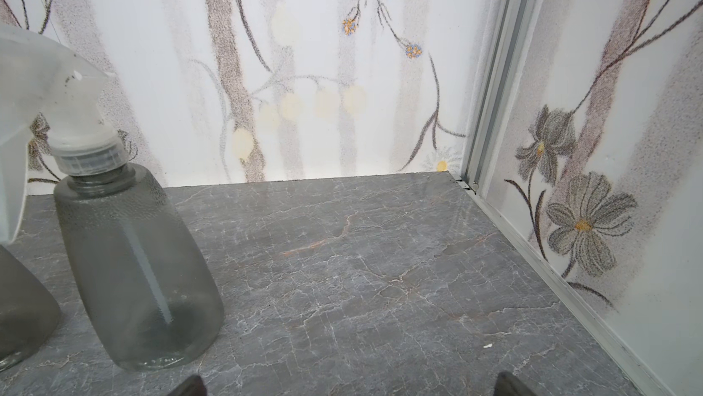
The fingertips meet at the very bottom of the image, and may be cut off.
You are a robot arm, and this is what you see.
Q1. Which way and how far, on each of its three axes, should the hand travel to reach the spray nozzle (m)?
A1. 0.129 left; 0.089 up; 0.057 forward

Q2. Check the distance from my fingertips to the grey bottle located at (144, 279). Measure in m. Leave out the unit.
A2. 0.156

